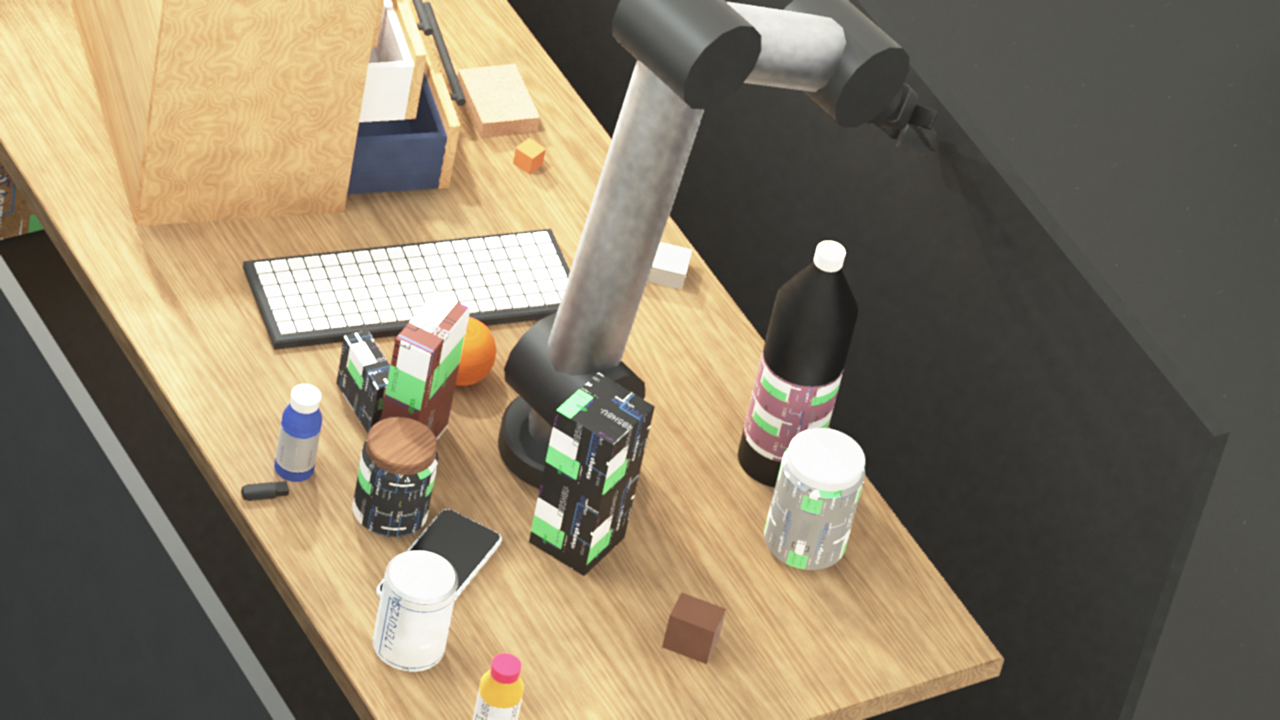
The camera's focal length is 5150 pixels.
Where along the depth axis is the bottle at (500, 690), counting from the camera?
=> 5.15 m
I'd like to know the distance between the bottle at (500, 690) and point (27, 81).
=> 1.08 m
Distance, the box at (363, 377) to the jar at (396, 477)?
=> 0.18 m
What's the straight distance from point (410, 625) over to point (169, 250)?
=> 0.65 m
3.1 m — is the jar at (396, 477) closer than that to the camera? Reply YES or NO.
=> NO
